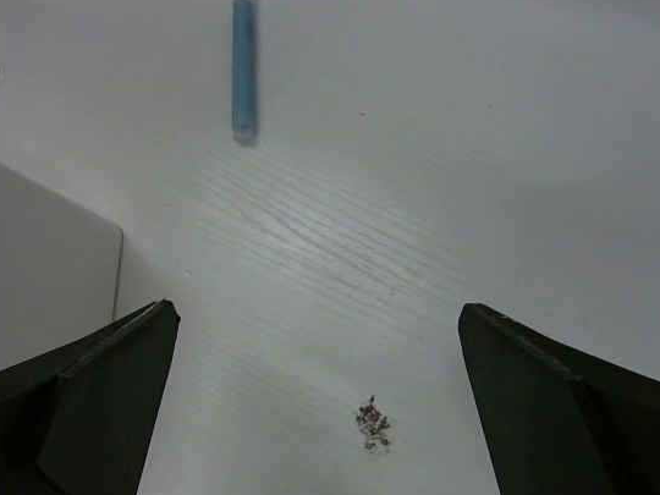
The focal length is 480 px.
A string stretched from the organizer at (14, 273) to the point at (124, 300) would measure 66 mm.
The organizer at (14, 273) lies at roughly 172 mm from the camera.
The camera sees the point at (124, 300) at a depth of 234 mm.
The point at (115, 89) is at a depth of 261 mm.
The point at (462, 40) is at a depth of 234 mm.
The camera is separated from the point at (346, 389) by 209 mm.
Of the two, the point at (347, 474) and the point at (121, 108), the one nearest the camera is the point at (347, 474).
